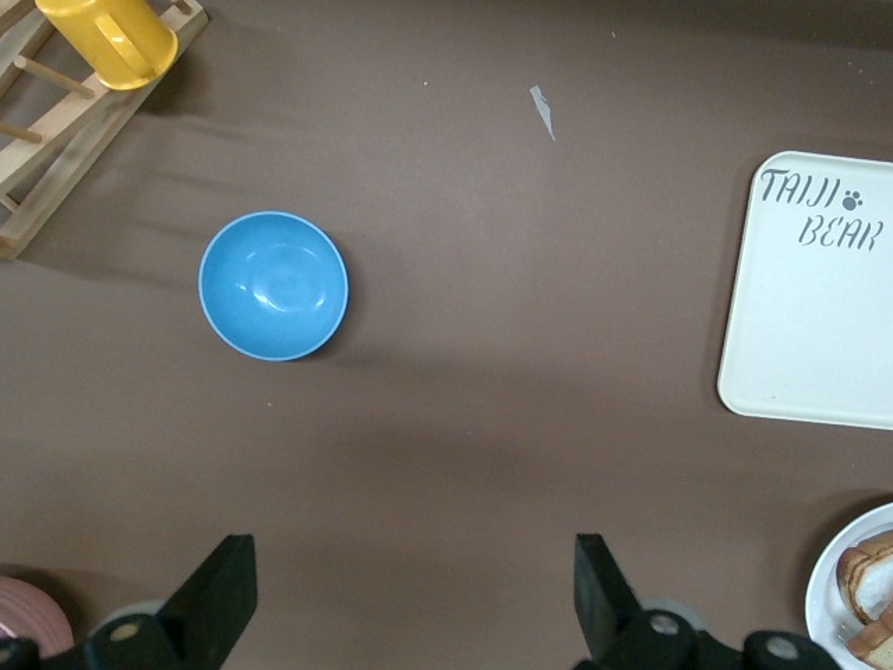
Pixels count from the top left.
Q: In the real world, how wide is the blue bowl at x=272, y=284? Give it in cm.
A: About 13.6 centimetres
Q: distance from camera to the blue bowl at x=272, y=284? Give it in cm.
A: About 52.8 centimetres
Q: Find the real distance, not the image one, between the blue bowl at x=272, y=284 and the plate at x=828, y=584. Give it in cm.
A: About 66.2 centimetres
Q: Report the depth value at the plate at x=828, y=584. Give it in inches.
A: About 22.7 inches
